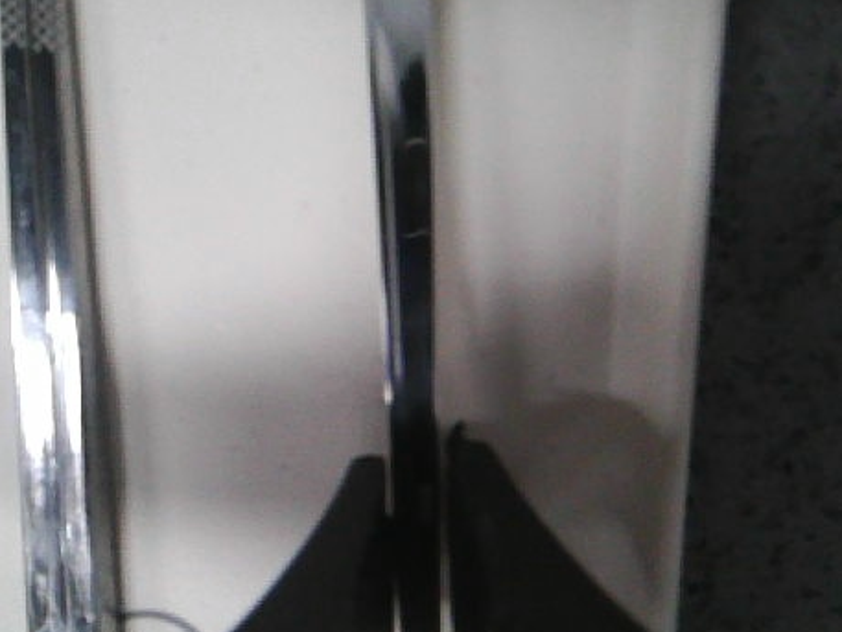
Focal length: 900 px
Input: Would a rightward swipe starting at the spoon handle located at x=397, y=34, as seen by the camera, head toward the chopsticks located at x=45, y=257?
Output: No
Input: Pulling the tray located at x=247, y=218 to centre it in the picture: is the leading edge its right or left side?
Output: Right
